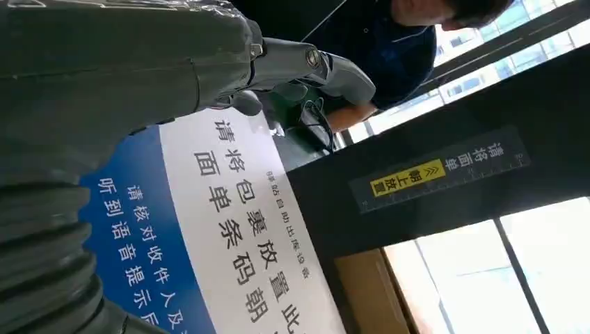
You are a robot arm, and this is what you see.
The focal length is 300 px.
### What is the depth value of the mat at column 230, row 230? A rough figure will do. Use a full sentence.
Measured from the camera, the mat at column 230, row 230 is 32 cm away.

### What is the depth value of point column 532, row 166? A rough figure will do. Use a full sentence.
Measured from the camera, point column 532, row 166 is 32 cm away.

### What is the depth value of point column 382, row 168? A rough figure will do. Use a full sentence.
Measured from the camera, point column 382, row 168 is 40 cm away.

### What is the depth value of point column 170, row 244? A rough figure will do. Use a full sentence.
Measured from the camera, point column 170, row 244 is 26 cm away.

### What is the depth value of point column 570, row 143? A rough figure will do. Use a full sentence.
Measured from the camera, point column 570, row 143 is 30 cm away.

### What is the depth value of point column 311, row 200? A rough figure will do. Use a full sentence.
Measured from the camera, point column 311, row 200 is 45 cm away.

